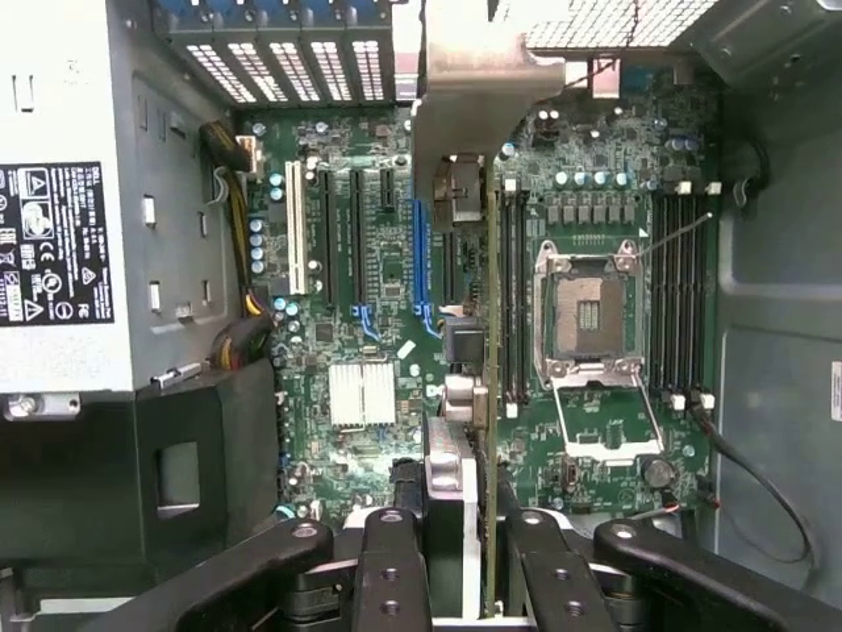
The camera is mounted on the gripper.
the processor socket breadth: 3.0 inches
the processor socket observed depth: 14.0 inches
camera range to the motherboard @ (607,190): 13.8 inches
